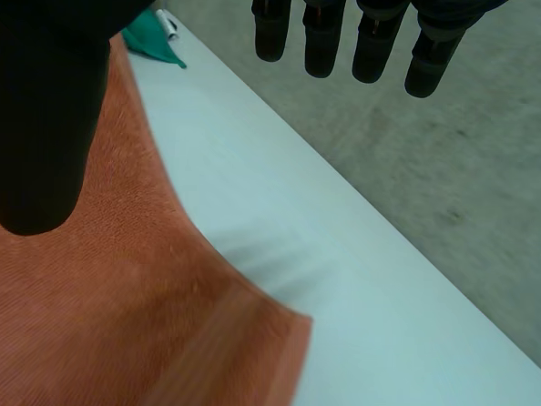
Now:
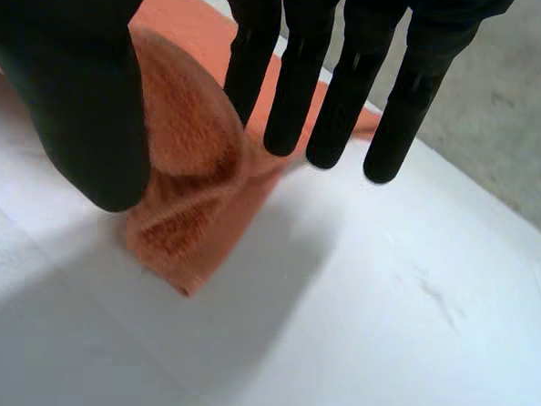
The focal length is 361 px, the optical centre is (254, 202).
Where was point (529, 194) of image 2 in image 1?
out of view
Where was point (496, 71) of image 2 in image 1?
out of view
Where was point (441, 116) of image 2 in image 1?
[532, 315]
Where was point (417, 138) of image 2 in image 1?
[502, 331]
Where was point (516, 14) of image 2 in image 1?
out of view
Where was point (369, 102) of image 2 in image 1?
[449, 280]
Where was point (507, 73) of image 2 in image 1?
out of view
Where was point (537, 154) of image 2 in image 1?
out of view
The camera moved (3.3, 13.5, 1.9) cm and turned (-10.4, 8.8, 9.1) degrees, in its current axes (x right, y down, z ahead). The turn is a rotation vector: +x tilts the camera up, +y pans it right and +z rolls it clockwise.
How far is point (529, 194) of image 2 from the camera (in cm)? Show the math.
In image 1: out of view, so can't triangulate
Depth: about 52.1 cm
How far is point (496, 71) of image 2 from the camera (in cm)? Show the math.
In image 1: out of view, so can't triangulate
Depth: about 48.9 cm
